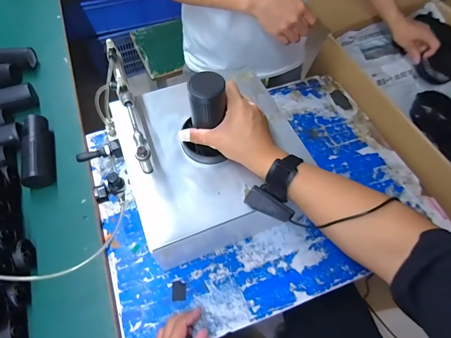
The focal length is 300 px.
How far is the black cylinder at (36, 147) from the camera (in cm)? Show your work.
Endpoints: (37, 114), (38, 189)
Physical size ≈ 16.6 cm
Size in pixels = sqrt((38 - 37)^2 + (189 - 114)^2) = 75 px
Depth = focal length * physical size / size in pixels = 300 * 16.6 / 75 = 66.4 cm
